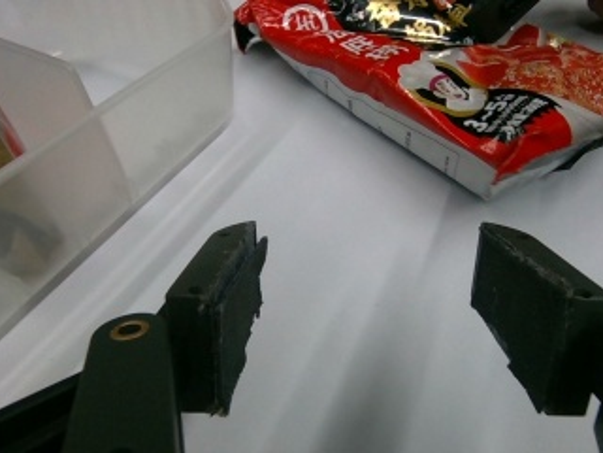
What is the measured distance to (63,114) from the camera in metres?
0.151

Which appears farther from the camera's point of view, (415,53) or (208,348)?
(415,53)

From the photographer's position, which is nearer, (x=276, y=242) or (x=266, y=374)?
(x=266, y=374)

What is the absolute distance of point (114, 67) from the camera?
0.251 metres

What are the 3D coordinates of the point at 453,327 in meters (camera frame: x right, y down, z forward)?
(0.055, 0.037, 0.145)

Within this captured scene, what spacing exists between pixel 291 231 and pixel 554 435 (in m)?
0.117

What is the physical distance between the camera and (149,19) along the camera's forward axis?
216mm

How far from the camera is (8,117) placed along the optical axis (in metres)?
0.172

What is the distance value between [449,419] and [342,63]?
0.545 feet

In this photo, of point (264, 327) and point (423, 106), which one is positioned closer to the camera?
point (264, 327)

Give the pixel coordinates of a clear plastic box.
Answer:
(121, 142)

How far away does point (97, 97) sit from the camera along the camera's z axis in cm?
23.5

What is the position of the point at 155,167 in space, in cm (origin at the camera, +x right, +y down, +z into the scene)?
(-6.0, -2.5, 17.5)

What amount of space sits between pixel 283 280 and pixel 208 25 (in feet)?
0.426

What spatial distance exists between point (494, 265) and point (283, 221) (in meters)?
0.103

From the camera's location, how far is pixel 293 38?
225 mm

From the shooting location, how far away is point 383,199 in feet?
0.609

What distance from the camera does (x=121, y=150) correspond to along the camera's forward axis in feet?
0.502
